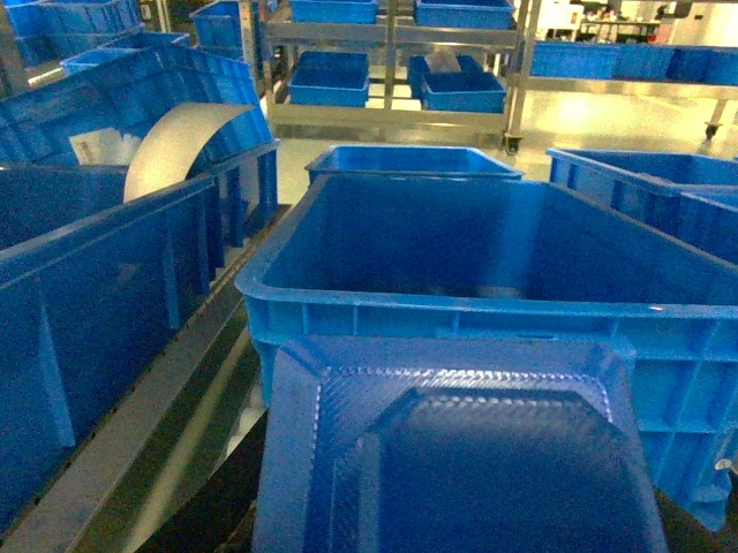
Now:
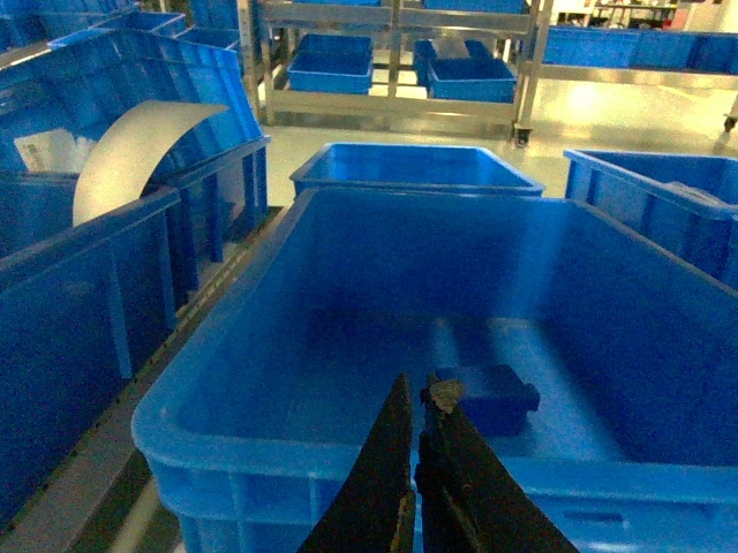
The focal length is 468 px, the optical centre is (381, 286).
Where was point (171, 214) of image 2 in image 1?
[207, 197]
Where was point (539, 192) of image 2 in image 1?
[518, 177]
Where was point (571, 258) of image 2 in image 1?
[547, 230]
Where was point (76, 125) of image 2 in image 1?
[123, 124]
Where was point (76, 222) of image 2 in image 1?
[127, 204]
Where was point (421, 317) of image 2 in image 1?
[420, 287]
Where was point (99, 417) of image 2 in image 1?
[155, 357]
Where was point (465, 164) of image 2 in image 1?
[456, 162]
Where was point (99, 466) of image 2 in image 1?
[165, 382]
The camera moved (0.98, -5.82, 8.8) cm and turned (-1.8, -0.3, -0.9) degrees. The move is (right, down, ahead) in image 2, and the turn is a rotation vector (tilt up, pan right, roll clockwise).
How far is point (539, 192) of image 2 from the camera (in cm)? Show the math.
Match in image 1: (518, 177)
Lens distortion: small
Without the rotation = (518, 177) rotated by (1.8, 0.3, 0.9) degrees = (524, 163)
Parallax in y = 163 - 192 = -29 px
Pixels from centre = 163 - 286 = -123 px
Depth = (focal length × move down - pixels from centre × move ahead) / parallax = (468 × (-5.82) - (-123) × 8.8) / (-29) = (-2723.76 - (-1082.4)) / (-29) = -1641.36 / (-29) = 56.6 cm
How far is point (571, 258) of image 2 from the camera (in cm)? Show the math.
Match in image 1: (547, 230)
Lens distortion: small
Without the rotation = (547, 230) rotated by (1.8, 0.3, 0.9) degrees = (551, 218)
Parallax in y = 218 - 258 = -40 px
Pixels from centre = 218 - 286 = -68 px
Depth = (focal length × move down - pixels from centre × move ahead) / parallax = (468 × (-5.82) - (-68) × 8.8) / (-40) = (-2723.76 - (-598.4)) / (-40) = -2125.36 / (-40) = 53.1 cm
